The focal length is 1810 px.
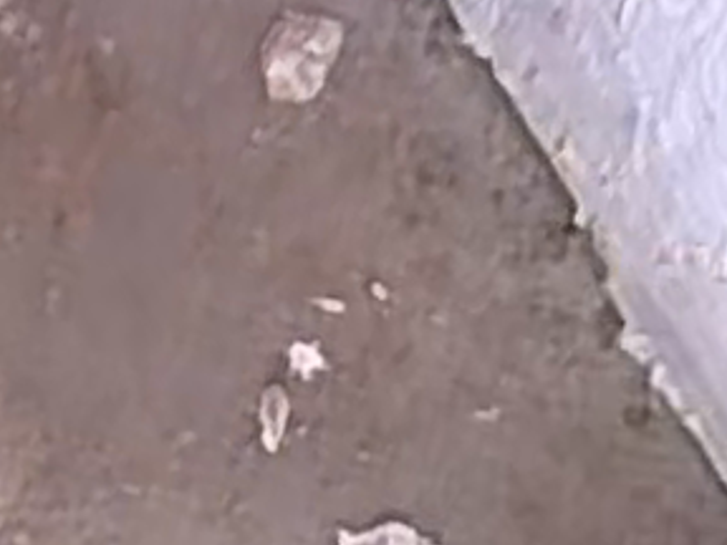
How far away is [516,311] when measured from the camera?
64.5cm

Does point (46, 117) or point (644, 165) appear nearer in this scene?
point (644, 165)

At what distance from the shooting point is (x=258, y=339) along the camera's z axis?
628 mm

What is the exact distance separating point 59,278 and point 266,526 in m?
0.117

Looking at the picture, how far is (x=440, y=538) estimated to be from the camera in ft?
1.979

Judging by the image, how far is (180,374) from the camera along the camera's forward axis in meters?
0.621

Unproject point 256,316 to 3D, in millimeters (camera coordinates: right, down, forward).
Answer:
(-37, 15, 632)

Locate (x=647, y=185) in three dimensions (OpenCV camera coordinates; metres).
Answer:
(0.092, -0.029, 0.600)

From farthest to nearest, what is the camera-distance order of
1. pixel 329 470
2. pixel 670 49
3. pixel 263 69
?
pixel 263 69, pixel 329 470, pixel 670 49

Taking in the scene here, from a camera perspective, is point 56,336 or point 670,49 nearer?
point 670,49

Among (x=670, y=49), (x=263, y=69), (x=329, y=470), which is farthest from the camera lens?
(x=263, y=69)

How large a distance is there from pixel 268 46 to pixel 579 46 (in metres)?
0.130

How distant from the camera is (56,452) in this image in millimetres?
605

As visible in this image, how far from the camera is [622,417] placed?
62.8cm

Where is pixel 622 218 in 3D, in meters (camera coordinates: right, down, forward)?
(0.087, -0.018, 0.621)

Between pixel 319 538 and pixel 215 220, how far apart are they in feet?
0.407

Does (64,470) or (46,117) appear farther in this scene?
(46,117)

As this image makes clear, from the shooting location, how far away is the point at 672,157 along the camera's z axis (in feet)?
1.896

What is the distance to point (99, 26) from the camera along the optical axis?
0.679 metres

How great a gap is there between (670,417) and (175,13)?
0.775 feet

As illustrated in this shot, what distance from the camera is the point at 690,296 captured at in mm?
596

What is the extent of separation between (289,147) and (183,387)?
0.106 m

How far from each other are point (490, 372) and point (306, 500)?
8.0 cm
